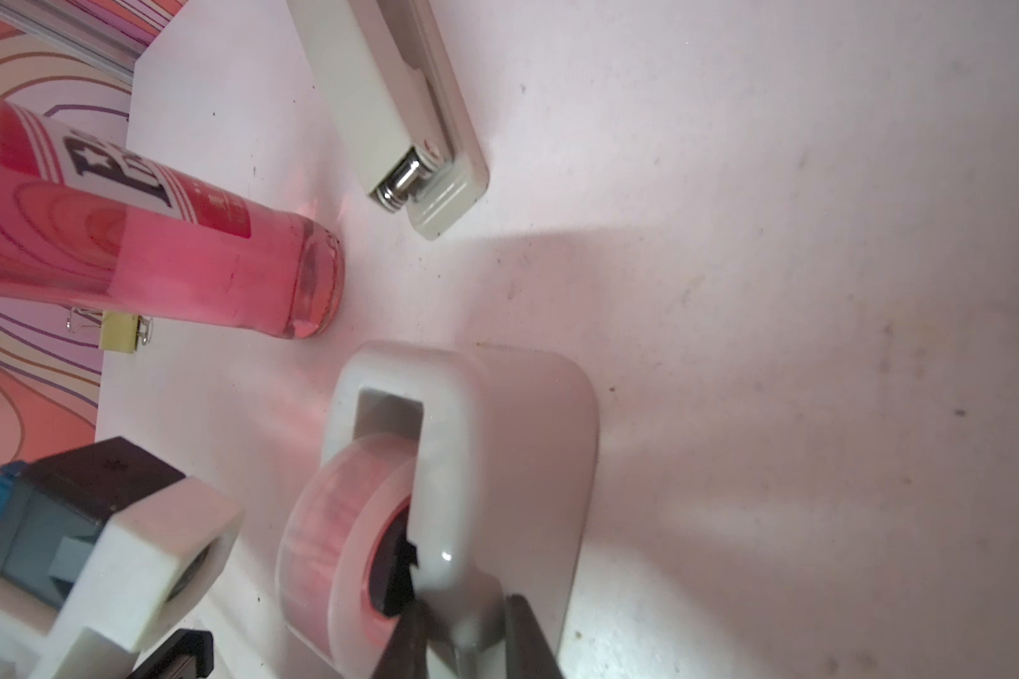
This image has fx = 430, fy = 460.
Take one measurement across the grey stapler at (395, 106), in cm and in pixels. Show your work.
Physical size ≈ 4.8 cm
Opposite edges: (336, 128), (458, 84)
Size in the image = sqrt((458 - 336)^2 + (128 - 84)^2) = 130 px
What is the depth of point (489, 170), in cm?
14.9
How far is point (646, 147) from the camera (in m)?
0.115
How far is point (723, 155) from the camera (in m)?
0.104
